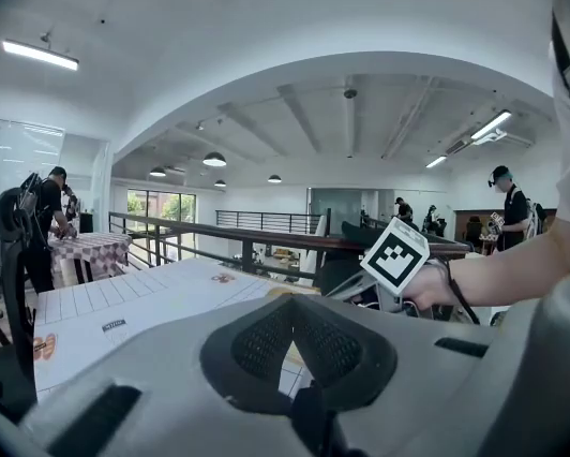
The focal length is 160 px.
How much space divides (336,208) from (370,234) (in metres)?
6.41

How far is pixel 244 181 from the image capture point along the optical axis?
24.169ft

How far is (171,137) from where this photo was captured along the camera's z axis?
13.510 feet

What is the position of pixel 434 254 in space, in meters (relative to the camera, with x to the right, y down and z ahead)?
(0.790, 0.155, 0.672)

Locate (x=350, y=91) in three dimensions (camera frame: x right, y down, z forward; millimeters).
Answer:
(942, -1960, 1770)

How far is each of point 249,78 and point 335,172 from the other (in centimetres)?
605.5

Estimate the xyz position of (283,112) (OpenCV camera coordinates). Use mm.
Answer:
(-62, -2994, 3588)

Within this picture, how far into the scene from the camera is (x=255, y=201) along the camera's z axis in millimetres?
7299

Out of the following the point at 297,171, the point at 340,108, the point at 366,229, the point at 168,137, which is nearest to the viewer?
the point at 366,229

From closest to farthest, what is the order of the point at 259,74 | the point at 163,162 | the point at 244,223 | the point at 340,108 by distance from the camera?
1. the point at 259,74
2. the point at 340,108
3. the point at 163,162
4. the point at 244,223

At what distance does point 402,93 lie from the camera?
222.1 centimetres

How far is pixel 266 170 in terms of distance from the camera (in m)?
7.04

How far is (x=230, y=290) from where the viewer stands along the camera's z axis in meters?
0.75

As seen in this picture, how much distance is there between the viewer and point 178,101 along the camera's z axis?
123.0 centimetres

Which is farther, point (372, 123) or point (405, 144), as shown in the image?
point (405, 144)

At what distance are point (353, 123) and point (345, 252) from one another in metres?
4.25

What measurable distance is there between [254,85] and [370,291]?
151.5cm

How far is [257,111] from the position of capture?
3.56m

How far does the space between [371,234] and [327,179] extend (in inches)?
249.65

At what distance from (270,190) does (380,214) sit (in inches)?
192.42

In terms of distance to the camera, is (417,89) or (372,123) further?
(372,123)

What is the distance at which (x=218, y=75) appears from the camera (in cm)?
101.7

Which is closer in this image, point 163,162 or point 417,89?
point 417,89
